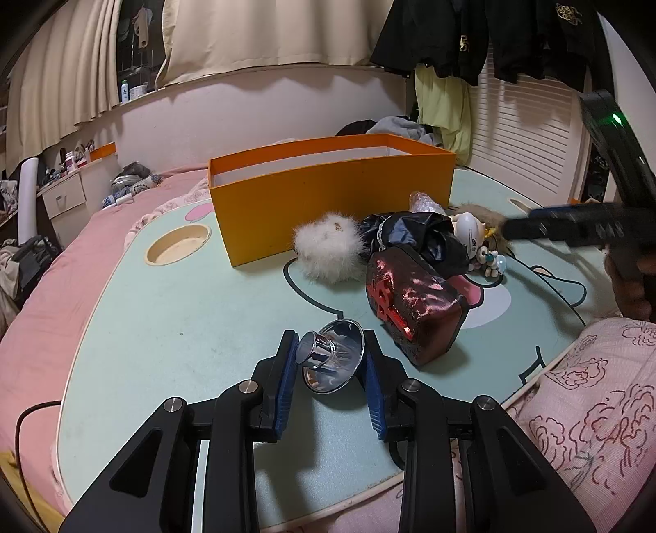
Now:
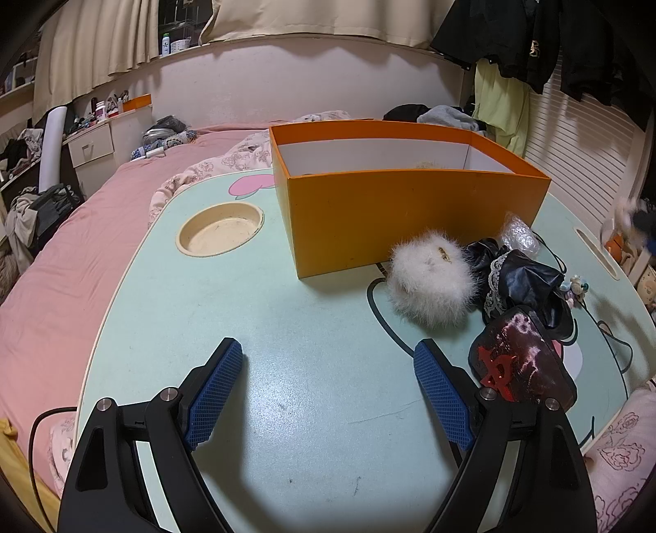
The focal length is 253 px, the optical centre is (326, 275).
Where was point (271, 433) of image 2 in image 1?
[204, 370]
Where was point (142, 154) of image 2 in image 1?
[112, 201]
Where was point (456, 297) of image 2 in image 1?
[343, 251]
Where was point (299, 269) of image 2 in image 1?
[232, 260]
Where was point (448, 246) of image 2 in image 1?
[342, 220]
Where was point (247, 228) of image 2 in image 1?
[198, 243]
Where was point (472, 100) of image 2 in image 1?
[416, 106]
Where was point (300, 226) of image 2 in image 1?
[224, 224]
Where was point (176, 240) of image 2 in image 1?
[145, 257]
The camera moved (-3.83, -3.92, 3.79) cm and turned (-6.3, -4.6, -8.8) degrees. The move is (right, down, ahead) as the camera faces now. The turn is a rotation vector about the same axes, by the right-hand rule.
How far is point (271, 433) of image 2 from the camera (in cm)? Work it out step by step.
Same point in image 1: (204, 370)
Lens distortion: too large to triangulate
Depth: about 8.9 cm
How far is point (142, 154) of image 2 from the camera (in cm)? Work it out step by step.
Same point in image 1: (112, 201)
Lens distortion: too large to triangulate
Depth: about 94.2 cm
